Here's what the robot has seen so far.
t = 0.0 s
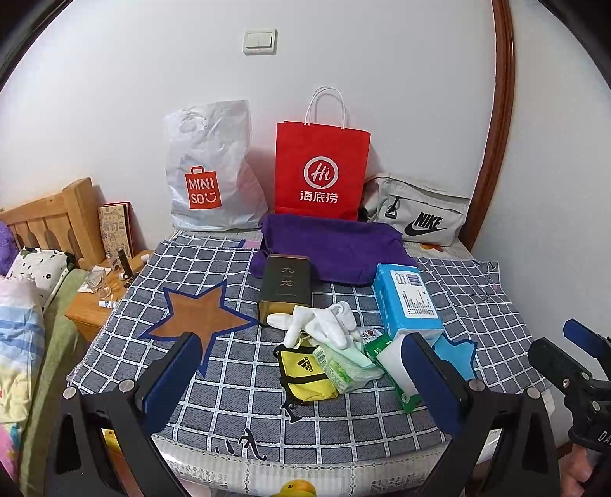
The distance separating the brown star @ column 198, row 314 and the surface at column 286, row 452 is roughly 0.26 m.
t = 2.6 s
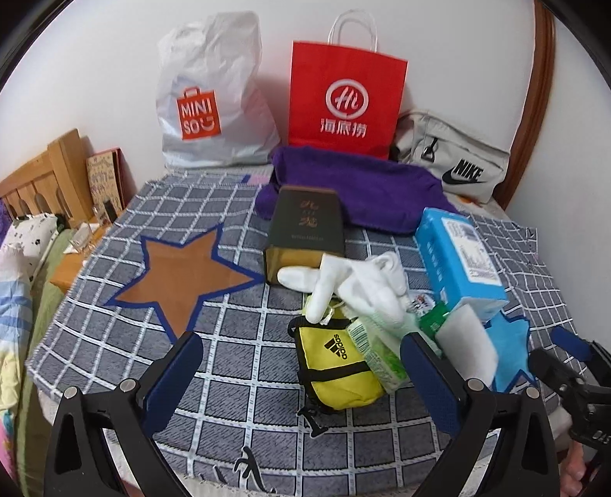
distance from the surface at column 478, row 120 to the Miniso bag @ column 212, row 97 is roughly 0.70 m
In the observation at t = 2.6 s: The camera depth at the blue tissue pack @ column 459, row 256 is 0.25 m.
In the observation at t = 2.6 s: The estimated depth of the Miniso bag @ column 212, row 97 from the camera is 0.33 m.
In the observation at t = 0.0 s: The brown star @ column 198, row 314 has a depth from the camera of 0.36 m.
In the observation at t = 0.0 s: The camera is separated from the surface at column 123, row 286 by 0.60 m.
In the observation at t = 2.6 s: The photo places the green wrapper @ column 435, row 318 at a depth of 0.21 m.
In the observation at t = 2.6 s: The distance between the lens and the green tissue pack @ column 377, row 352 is 0.17 m.
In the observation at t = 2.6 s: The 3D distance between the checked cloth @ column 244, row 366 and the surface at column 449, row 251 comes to 0.26 m.
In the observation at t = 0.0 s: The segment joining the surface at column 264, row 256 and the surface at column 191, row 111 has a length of 0.35 m.
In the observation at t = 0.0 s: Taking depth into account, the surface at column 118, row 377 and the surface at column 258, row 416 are 0.22 m apart.
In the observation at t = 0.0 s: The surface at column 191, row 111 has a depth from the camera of 0.40 m.
